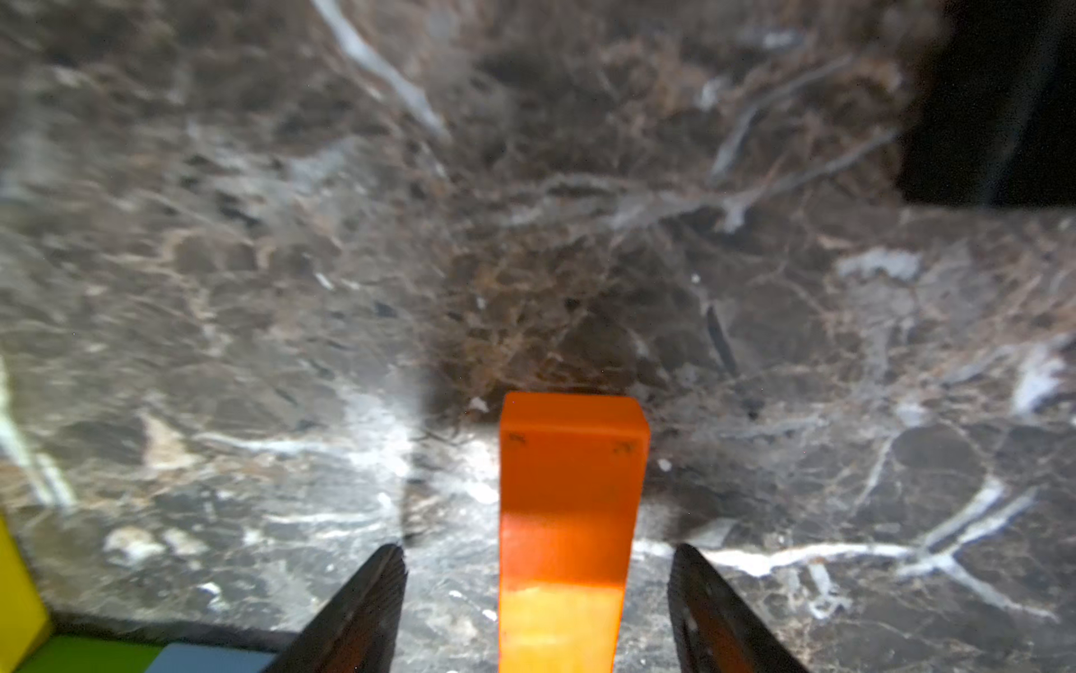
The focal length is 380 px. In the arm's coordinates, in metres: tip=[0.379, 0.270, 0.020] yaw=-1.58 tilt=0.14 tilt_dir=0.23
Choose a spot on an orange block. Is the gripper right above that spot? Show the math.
Orange block: at (570, 511)
Going straight down, the gripper lands at: (535, 559)
Gap right in the image ≈ 0.008 m
Gap up in the image ≈ 0.023 m
Image right, in the arm's axes = (cos(yaw), sin(yaw)) = (cos(-1.58), sin(-1.58)) = (-0.009, -1.000)
Image up, in the arm's axes = (-sin(yaw), cos(yaw)) = (1.000, -0.009)
Move = gap right × image right + gap up × image up = 0.008 × (-0.009, -1.000) + 0.023 × (1.000, -0.009) = (0.023, -0.008) m
New position = tip + move = (0.379, 0.270) + (0.023, -0.008) = (0.402, 0.262) m
Distance to move = √(0.023² + (-0.008)²) = 0.024 m
Lined up (within 0.02 m)? 0.024 ≥ 0.02, so no
